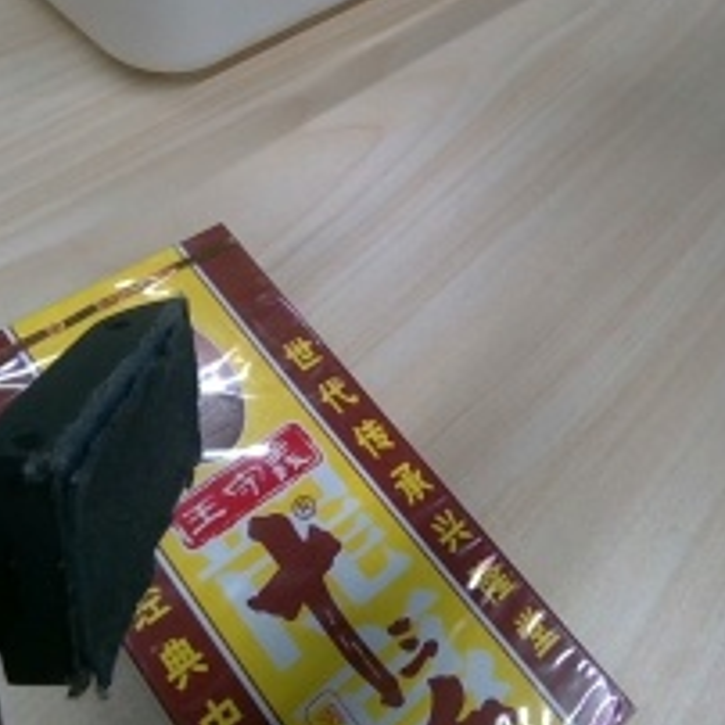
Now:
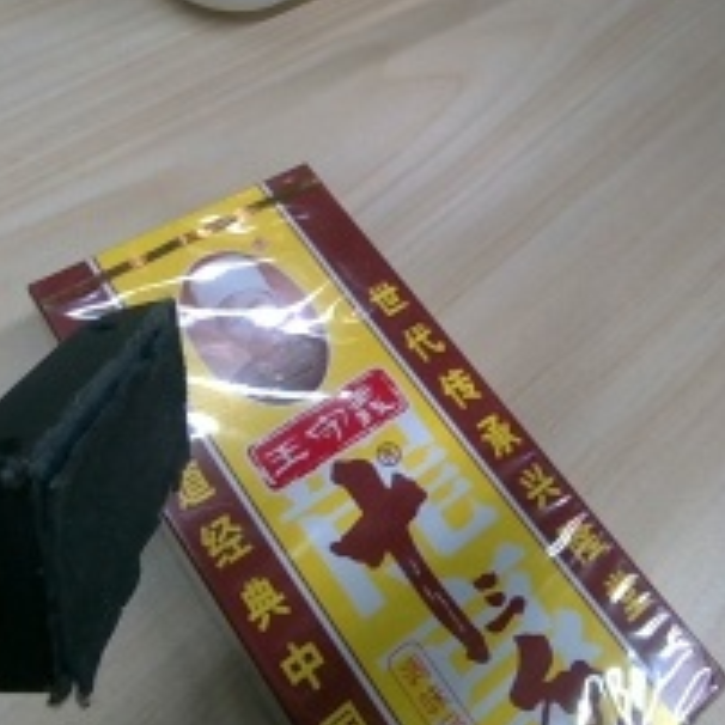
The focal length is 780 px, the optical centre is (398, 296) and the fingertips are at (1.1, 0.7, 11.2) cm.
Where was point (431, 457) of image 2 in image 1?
[345, 508]
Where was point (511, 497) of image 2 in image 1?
[424, 542]
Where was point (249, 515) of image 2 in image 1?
[167, 575]
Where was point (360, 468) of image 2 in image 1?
[277, 522]
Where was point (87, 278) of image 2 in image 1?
[5, 347]
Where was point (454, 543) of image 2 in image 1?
[368, 591]
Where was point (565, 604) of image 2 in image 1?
[476, 645]
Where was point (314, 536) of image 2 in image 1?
[231, 593]
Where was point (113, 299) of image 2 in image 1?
[30, 367]
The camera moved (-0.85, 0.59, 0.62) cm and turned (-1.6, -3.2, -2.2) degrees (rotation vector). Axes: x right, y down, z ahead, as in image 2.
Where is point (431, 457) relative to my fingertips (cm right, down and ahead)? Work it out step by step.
Same point in image 1: (345, 508)
Lens distortion: small
Without the rotation = (345, 508) rotated by (1.6, 3.2, 2.2) degrees = (381, 483)
Parallax in x = 381 − 431 = -50 px
Pixels from centre = 381 − 398 = -17 px
Depth = (focal length × move right − pixels from centre × move ahead) ÷ parallax = (780 × (-0.85) − (-17) × 0.62) ÷ (-50) = (-663 − (-10.54)) ÷ (-50) = -652.46 ÷ (-50) = 13.0 cm
Right of the camera = (x − centre x) × depth ÷ focal length = (431 − 398) × 13.0 ÷ 780 = 0.6 cm
Down from the camera = (y − centre y) × depth ÷ focal length = (457 − 296) × 13.0 ÷ 780 = 2.7 cm
Offset = (right, down, depth) − fingertips = (0.6, 2.7, 13.0) − (1.1, 0.7, 11.2) = (-0.5, 2.0, 1.8) cm
Would closing now pinch that exact spot? no
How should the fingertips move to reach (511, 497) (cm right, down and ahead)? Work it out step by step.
Same point in image 1: (424, 542)
Lens distortion: small
Without the rotation = (424, 542) rotated by (1.6, 3.2, 2.2) degrees = (458, 521)
Parallax in x = 458 − 511 = -53 px
Pixels from centre = 458 − 398 = 60 px
Depth = (focal length × move right − pixels from centre × move ahead) ÷ parallax = (780 × (-0.85) − 60 × 0.62) ÷ (-53) = (-663 − 37.2) ÷ (-53) = -700.2 ÷ (-53) = 13.2 cm
Right of the camera = (x − centre x) × depth ÷ focal length = (511 − 398) × 13.2 ÷ 780 = 1.9 cm
Down from the camera = (y − centre y) × depth ÷ focal length = (497 − 296) × 13.2 ÷ 780 = 3.4 cm
Offset = (right, down, depth) − fingertips = (1.9, 3.4, 13.2) − (1.1, 0.7, 11.2) = (0.8, 2.7, 2.0) cm
Would closing now pinch that exact spot? no
